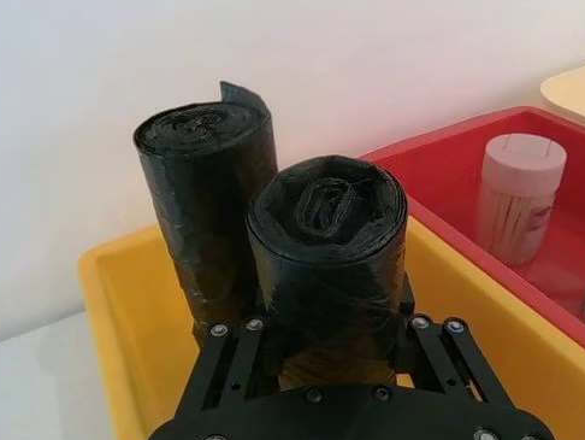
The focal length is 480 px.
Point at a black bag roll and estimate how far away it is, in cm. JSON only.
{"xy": [206, 156], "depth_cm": 15.0}
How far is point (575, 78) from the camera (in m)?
0.440
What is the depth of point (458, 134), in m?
0.365
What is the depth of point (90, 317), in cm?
22.7
